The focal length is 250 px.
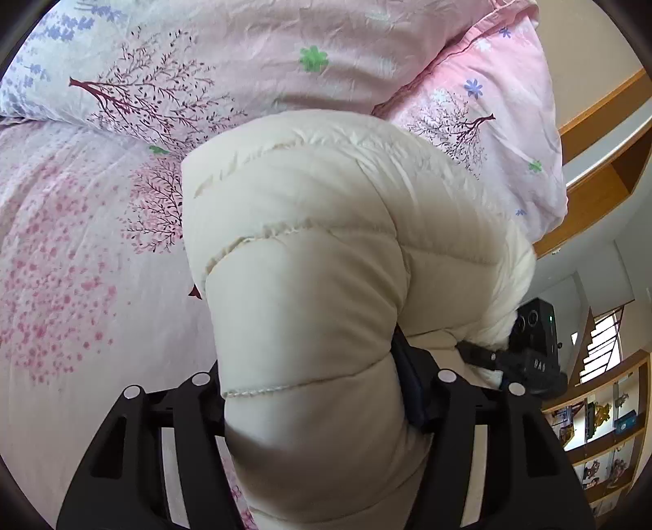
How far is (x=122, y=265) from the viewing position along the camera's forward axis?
12.4 centimetres

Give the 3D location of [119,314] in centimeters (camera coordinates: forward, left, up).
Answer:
(11.1, 12.2, -2.8)

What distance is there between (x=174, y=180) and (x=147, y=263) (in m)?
0.08

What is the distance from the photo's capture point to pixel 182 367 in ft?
0.41

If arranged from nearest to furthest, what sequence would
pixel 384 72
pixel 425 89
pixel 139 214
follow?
pixel 139 214 < pixel 384 72 < pixel 425 89

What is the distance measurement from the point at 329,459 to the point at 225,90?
0.761 feet

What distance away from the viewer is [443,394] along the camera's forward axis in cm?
6.8

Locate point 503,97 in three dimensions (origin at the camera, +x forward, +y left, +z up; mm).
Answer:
(198, -225, 213)

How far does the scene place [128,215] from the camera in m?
0.14

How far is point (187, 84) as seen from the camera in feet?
0.45

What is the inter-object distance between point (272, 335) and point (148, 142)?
218 millimetres

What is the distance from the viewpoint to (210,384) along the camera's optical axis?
2.84 inches

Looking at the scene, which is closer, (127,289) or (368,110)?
(127,289)

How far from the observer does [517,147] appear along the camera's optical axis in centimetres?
24.1

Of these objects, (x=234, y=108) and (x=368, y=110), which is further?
(x=368, y=110)

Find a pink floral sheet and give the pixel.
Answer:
[73, 285]

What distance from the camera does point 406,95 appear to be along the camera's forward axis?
10.18 inches

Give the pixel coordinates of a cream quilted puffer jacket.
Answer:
(326, 245)

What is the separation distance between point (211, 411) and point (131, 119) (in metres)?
0.24
